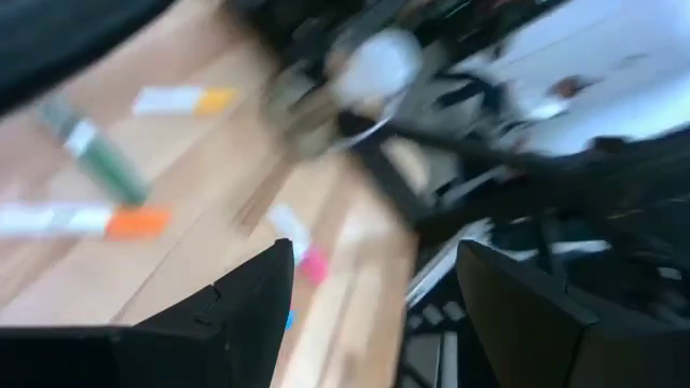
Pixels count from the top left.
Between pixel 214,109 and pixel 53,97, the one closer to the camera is pixel 53,97.
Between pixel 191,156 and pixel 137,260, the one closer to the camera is pixel 137,260.
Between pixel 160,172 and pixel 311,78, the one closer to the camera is pixel 160,172.
